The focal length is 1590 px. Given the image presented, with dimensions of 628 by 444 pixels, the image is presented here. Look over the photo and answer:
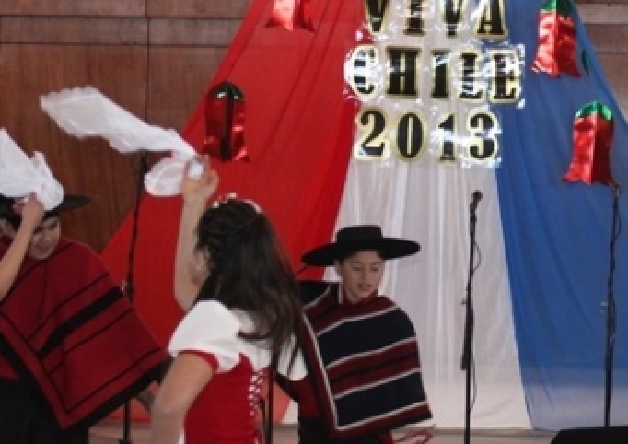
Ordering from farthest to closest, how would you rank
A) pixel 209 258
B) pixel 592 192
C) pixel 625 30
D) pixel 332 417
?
pixel 625 30
pixel 592 192
pixel 332 417
pixel 209 258

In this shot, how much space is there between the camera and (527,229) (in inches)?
353

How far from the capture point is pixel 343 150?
904 cm

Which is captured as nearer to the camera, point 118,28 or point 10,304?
point 10,304

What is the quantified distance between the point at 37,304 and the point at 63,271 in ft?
0.43

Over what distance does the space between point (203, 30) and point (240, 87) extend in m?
2.18

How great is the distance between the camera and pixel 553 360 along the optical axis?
9009 mm

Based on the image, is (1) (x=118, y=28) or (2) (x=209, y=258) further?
(1) (x=118, y=28)

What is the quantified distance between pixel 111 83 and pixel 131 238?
9.95 feet

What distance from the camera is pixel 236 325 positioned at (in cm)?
322

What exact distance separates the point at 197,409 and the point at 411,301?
5.87 meters

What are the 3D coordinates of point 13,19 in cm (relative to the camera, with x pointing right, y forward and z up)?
(-205, 1107, 138)

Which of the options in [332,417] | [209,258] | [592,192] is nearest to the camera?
[209,258]

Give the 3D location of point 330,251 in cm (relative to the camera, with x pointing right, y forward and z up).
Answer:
(6, 528, -10)

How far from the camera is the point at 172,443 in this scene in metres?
3.17

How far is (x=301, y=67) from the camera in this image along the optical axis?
8911 millimetres

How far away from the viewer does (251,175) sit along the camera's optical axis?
8.83m

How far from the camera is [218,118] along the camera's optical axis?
8.75 meters

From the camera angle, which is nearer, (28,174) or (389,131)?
(28,174)

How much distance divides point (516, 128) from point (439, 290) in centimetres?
103

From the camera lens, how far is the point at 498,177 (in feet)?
29.7

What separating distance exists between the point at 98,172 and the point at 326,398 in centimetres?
611

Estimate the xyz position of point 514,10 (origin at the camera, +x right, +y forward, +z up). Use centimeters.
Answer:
(115, 911, 122)
